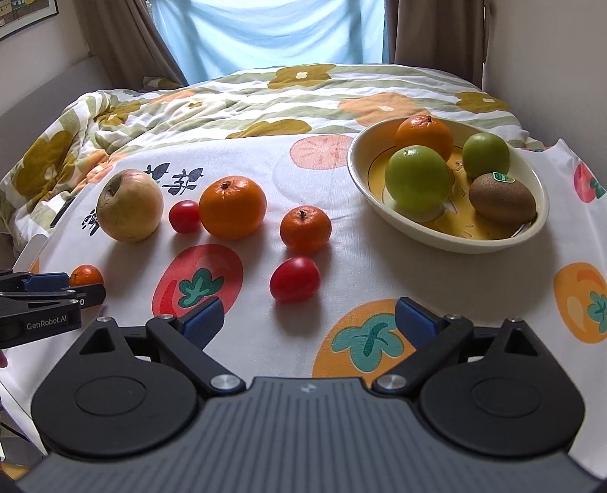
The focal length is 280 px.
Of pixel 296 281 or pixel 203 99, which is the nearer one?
pixel 296 281

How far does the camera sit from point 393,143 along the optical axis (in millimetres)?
296

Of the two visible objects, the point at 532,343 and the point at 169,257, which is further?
the point at 169,257

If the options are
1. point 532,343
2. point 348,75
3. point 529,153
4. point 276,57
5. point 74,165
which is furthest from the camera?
point 276,57

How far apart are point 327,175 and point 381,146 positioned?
0.068 metres

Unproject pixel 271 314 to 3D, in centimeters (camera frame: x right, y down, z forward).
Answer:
(-2.4, 5.5, 18.8)

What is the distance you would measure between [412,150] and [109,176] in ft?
1.374

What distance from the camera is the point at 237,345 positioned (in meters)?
0.175

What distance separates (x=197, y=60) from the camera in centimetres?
136.5

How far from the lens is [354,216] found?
0.243 metres

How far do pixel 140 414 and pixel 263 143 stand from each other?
0.345 meters

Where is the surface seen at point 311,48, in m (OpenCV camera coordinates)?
(0.023, -1.018, 1.314)

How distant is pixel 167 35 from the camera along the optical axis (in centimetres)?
122.6

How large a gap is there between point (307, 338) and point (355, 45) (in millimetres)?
1584

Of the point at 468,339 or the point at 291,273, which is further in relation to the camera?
the point at 291,273

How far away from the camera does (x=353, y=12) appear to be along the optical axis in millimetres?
1141

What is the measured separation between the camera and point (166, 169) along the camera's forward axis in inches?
13.35

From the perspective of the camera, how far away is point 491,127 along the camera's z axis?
65.6cm

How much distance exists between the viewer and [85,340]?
0.063 m

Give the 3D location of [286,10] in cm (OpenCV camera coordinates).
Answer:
(-11.1, -119.0, 115.7)

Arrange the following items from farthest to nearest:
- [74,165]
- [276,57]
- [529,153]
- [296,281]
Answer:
1. [276,57]
2. [74,165]
3. [529,153]
4. [296,281]

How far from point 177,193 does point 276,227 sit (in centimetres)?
14.0

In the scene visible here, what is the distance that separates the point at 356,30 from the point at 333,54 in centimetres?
19.3
